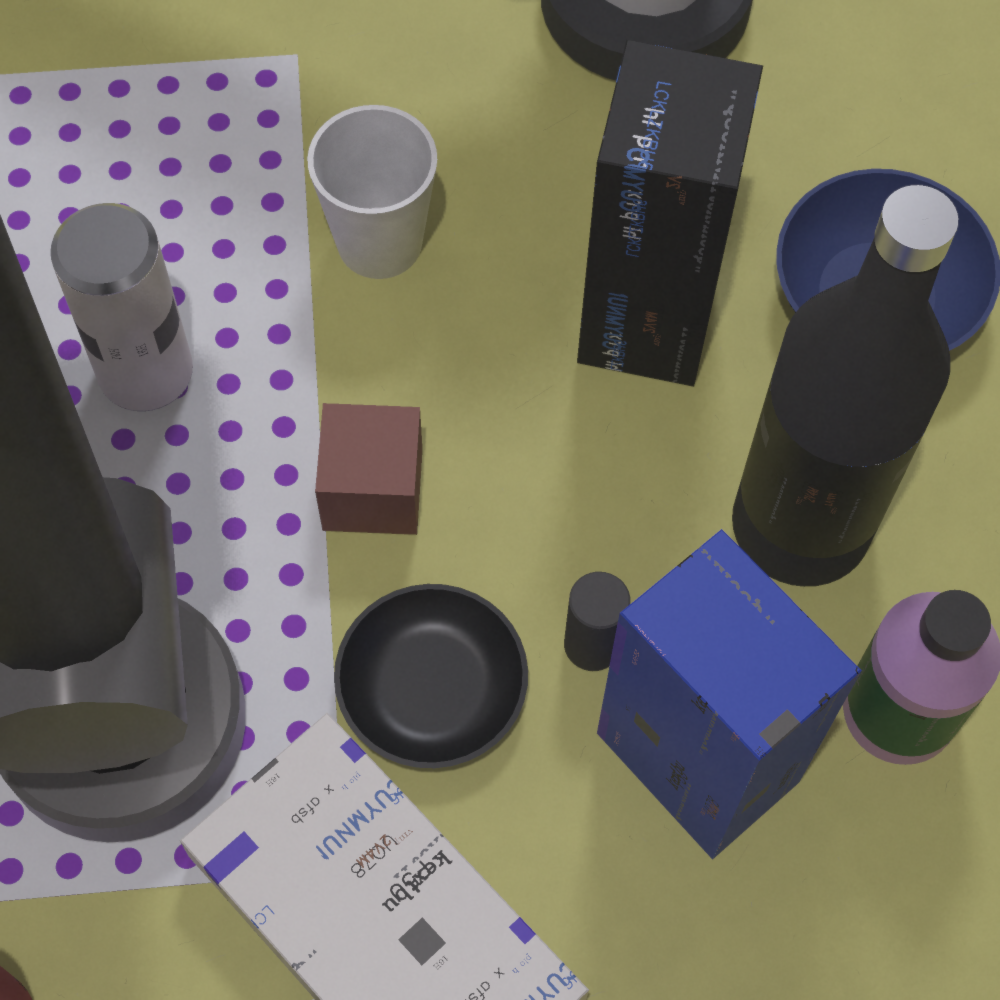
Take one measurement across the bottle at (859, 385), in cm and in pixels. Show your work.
Actual size ≈ 7.3 cm
Edge pixels: (780, 348), (929, 419)
Apparent size = sqrt((929 - 780)^2 + (419 - 348)^2) = 165 px
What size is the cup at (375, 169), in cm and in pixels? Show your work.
Actual size ≈ 9.6 cm
Edge pixels: (353, 108), (411, 265)
Apparent size = sqrt((411 - 353)^2 + (265 - 108)^2) = 167 px
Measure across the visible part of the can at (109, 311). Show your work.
Actual size ≈ 5.1 cm
Edge pixels: (75, 323), (172, 291)
Apparent size = sqrt((172 - 75)^2 + (323 - 291)^2) = 102 px
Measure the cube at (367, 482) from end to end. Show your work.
Actual size ≈ 7.0 cm
Edge pixels: (366, 532), (371, 405)
Apparent size = sqrt((371 - 366)^2 + (532 - 405)^2) = 127 px
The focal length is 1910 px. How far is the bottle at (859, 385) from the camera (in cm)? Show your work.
Depth = focal length * actual size / apparent size = 1910 * 7.3 / 165 = 84.5 cm
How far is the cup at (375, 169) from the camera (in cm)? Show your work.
Depth = focal length * actual size / apparent size = 1910 * 9.6 / 167 = 109.8 cm
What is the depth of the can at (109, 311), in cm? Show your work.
Depth = focal length * actual size / apparent size = 1910 * 5.1 / 102 = 95.5 cm
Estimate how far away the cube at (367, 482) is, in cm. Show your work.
Depth = focal length * actual size / apparent size = 1910 * 7.0 / 127 = 105.3 cm
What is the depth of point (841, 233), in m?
1.093
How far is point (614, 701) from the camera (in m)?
0.914
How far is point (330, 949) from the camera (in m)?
0.896
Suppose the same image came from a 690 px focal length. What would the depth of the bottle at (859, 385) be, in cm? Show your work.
Depth = focal length * actual size / apparent size = 690 * 7.3 / 165 = 30.5 cm
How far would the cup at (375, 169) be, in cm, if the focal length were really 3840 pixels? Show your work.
Depth = focal length * actual size / apparent size = 3840 * 9.6 / 167 = 220.7 cm
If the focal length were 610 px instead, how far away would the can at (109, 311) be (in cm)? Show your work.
Depth = focal length * actual size / apparent size = 610 * 5.1 / 102 = 30.5 cm
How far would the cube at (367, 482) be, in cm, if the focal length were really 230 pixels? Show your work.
Depth = focal length * actual size / apparent size = 230 * 7.0 / 127 = 12.7 cm
